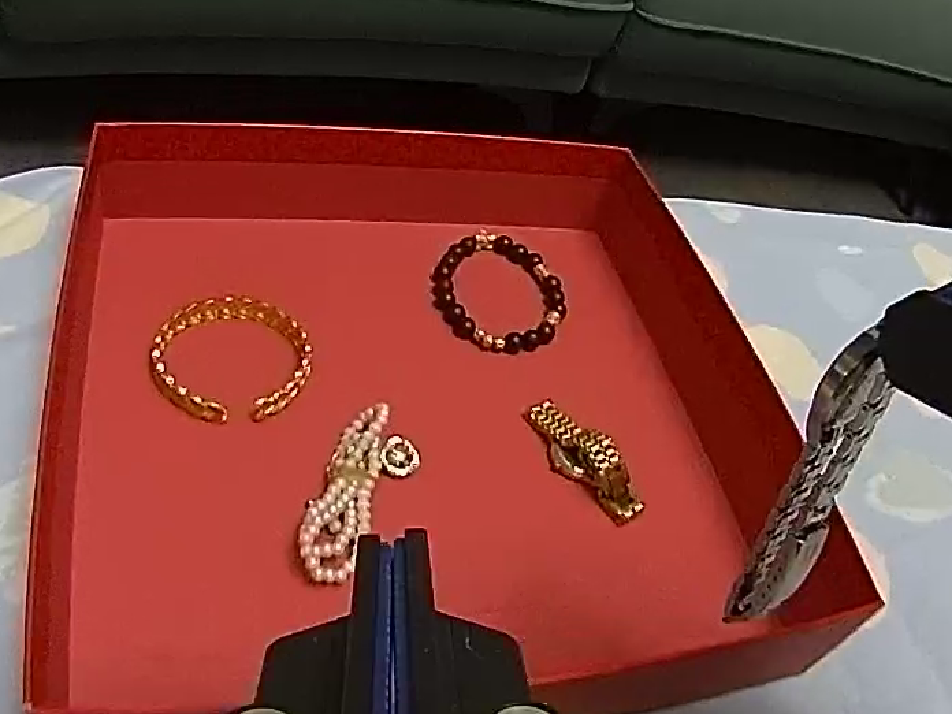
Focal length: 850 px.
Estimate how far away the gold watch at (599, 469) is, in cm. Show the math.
Real size ~ 5.7 cm
Edges: (528, 408), (643, 507)
Apparent size = sqrt((643 - 528)**2 + (507 - 408)**2) = 152 px
Distance = focal length * real size / apparent size = 850 * 5.7 / 152 = 31.9 cm
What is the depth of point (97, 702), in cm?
21.6
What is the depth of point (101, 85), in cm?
114.8
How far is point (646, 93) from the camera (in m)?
1.030
